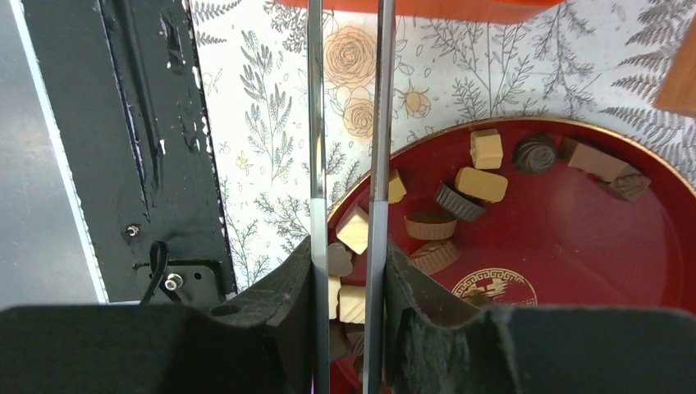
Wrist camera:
Question: What depth would a depth sensor at the camera report for the red plate seen at column 575, row 238?
Answer: Approx. 0.261 meters.

Question: More than 0.5 meters between the camera and the spot at column 437, row 134? Answer yes or no.
Answer: No.

Question: What distance separates the spot at column 564, row 296 from the camera?
Answer: Approx. 0.276 meters.

Question: Camera-to-spot at column 577, row 153 range?
Answer: Approx. 0.225 meters.

Question: Report the depth value at the spot at column 167, row 139.
Answer: Approx. 0.268 meters.

Question: If you measured straight from the spot at column 564, row 296 to the red plate seen at column 575, row 238 with a ruler, what would you get?
Answer: Approx. 0.050 meters.

